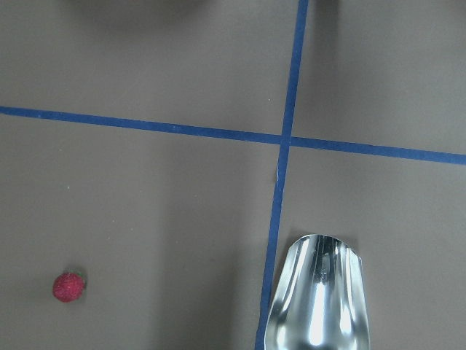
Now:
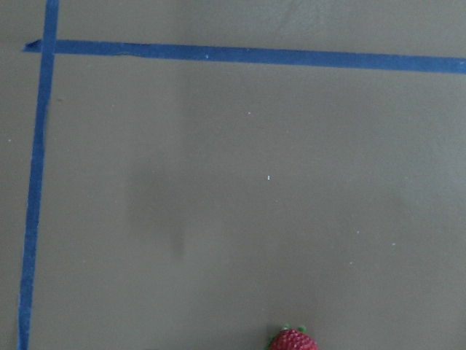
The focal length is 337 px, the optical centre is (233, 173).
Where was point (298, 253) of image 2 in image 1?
[82, 230]
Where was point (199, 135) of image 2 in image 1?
[33, 160]
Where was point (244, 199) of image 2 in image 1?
[55, 198]
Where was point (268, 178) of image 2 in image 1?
[68, 187]
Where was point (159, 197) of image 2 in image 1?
[11, 194]
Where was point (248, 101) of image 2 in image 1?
[60, 142]
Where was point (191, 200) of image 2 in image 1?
[28, 197]
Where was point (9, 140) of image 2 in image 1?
out of view
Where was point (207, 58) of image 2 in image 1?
[40, 116]
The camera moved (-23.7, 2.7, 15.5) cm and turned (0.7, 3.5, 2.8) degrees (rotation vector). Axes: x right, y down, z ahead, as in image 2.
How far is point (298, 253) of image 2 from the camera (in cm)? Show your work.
Same point in image 1: (82, 230)
Lens distortion: small
With the camera's turn undone = (82, 230) rotated by (-0.7, -3.5, -2.8) degrees = (59, 244)
Parallax in x = 59 - 298 = -239 px
Pixels from centre = 59 - 233 = -174 px
Depth = (focal length * move right - pixels from centre * move ahead) / parallax = (337 * (-23.7) - (-174) * 15.5) / (-239) = (-7986.9 - (-2697)) / (-239) = -5289.9 / (-239) = 22.1 cm
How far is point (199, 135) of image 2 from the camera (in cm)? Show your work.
Same point in image 1: (33, 160)
Lens distortion: small
With the camera's turn undone = (33, 160) rotated by (-0.7, -3.5, -2.8) degrees = (4, 174)
Parallax in x = 4 - 199 = -195 px
Pixels from centre = 4 - 233 = -229 px
Depth = (focal length * move right - pixels from centre * move ahead) / parallax = (337 * (-23.7) - (-229) * 15.5) / (-195) = (-7986.9 - (-3549.5)) / (-195) = -4437.4 / (-195) = 22.8 cm
